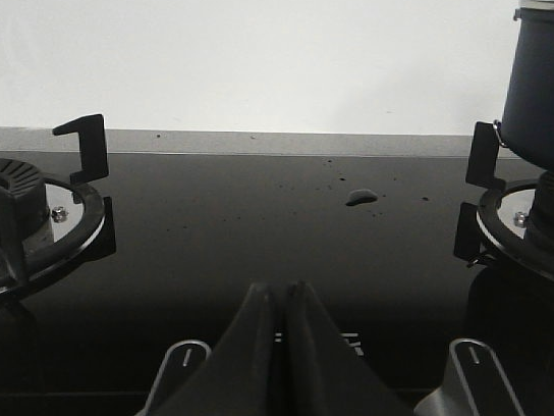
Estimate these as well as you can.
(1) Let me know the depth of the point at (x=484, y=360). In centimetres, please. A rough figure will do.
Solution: 17 centimetres
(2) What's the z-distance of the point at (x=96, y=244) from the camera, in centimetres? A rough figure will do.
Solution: 33 centimetres
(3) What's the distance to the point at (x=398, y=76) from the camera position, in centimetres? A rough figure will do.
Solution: 54 centimetres
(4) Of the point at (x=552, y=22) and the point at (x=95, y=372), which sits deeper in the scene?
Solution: The point at (x=552, y=22)
